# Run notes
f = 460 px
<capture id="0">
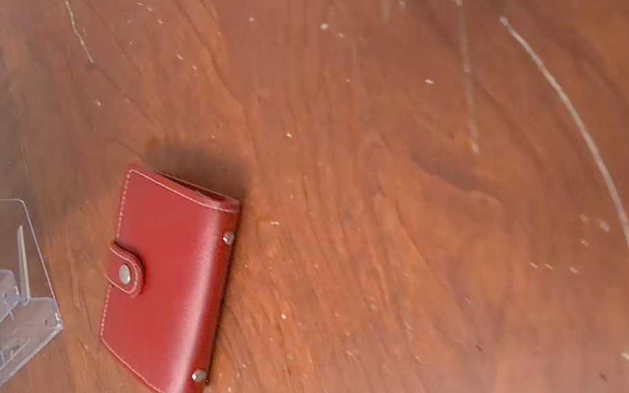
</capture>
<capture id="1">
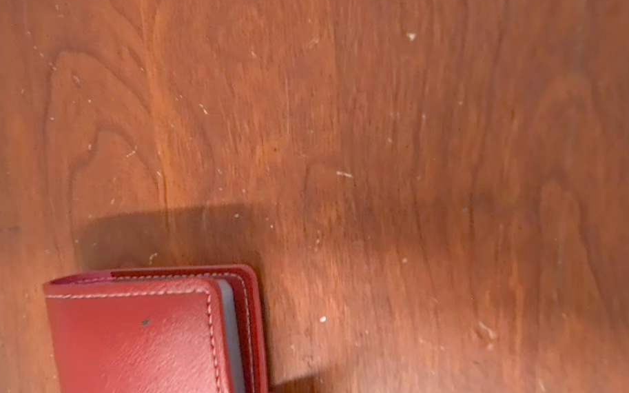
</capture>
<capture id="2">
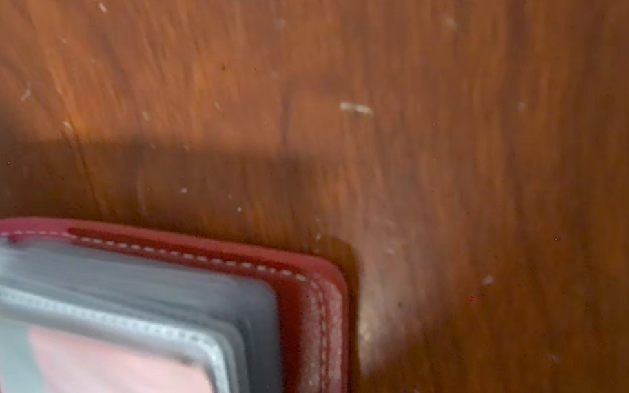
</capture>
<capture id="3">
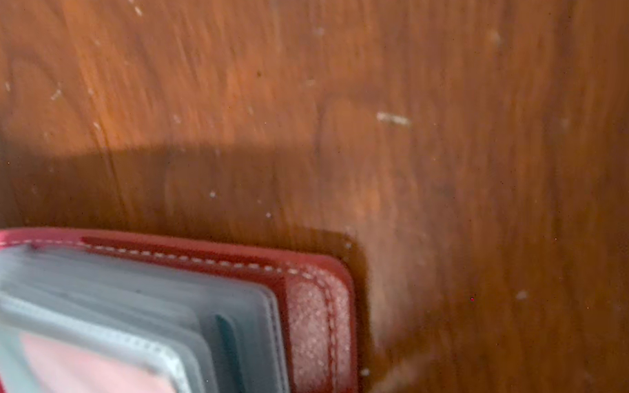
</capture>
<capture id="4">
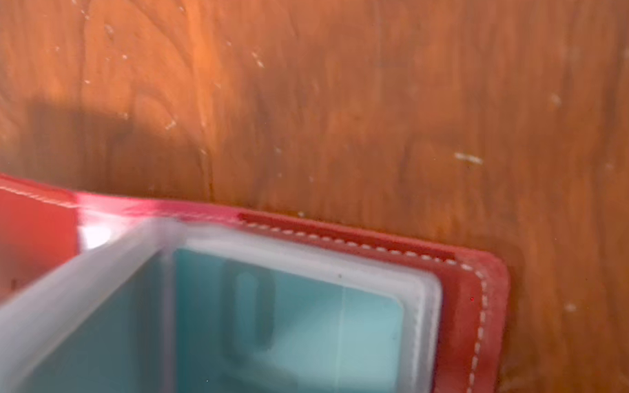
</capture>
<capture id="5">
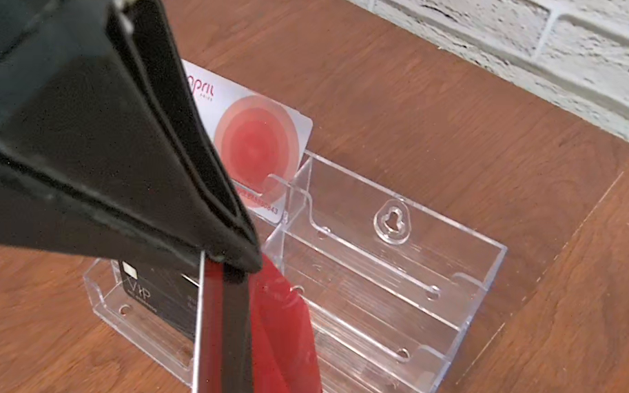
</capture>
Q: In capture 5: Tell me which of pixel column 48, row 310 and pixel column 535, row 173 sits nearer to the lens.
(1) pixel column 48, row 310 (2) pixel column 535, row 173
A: 1
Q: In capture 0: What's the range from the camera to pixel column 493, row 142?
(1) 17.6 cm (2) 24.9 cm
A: 1
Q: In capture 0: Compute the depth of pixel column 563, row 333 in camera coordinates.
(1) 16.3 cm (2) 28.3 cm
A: 1
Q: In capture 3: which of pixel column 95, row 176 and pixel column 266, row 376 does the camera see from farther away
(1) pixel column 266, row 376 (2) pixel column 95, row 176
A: 2
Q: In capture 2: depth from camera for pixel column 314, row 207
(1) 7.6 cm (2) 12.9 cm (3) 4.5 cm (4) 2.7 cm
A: 1
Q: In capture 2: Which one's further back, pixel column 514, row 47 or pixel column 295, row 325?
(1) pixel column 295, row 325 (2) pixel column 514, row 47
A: 1
